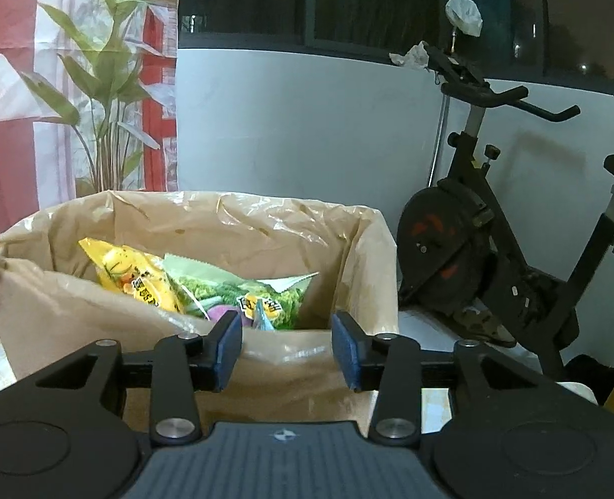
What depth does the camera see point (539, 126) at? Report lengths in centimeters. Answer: 111.6
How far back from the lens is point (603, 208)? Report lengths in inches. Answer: 36.1
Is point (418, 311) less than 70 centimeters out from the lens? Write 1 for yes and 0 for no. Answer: 0
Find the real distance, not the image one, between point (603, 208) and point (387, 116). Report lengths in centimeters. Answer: 89.9
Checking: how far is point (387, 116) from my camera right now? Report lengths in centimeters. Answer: 141.2
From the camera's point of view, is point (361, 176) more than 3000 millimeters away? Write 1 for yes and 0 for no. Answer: 0
